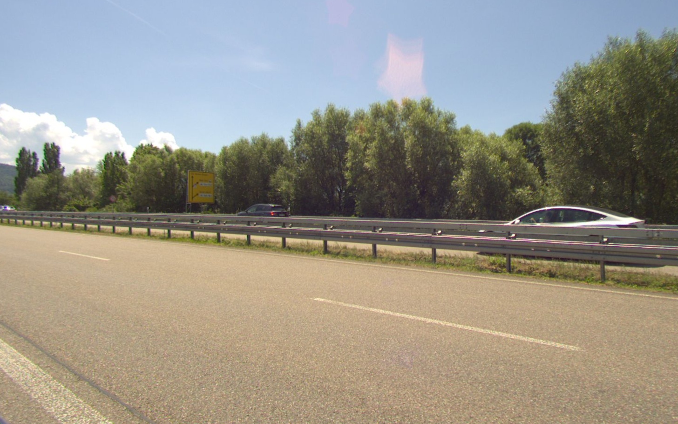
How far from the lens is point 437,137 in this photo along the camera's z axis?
1280 inches

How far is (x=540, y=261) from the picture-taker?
35.5 ft

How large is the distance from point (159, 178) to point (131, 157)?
52.4 ft

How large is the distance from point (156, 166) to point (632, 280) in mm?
59729

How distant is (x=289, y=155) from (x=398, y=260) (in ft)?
104

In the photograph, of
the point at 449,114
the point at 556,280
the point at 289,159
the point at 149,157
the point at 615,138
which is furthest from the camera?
the point at 149,157

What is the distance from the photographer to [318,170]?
38544mm

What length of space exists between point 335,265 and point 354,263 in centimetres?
65

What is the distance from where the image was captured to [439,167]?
3119 centimetres

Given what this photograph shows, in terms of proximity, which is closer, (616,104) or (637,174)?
(616,104)

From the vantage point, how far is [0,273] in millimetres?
10793

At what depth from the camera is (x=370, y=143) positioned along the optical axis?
34290mm

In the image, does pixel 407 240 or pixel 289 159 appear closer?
pixel 407 240

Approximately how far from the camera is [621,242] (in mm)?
8992

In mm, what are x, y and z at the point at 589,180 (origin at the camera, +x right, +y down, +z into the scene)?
(14806, -1798, 26448)

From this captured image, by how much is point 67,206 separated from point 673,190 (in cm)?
8554

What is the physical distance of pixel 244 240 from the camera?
19.0 meters

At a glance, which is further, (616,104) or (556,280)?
(616,104)

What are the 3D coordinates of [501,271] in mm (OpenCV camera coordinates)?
(3657, 1307, 10267)

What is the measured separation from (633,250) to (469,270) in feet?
10.7

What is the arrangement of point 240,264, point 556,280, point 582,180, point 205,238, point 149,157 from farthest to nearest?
1. point 149,157
2. point 582,180
3. point 205,238
4. point 240,264
5. point 556,280

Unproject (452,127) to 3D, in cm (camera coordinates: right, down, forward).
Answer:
(834, -602, 3333)

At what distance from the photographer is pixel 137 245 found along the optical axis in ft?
58.6
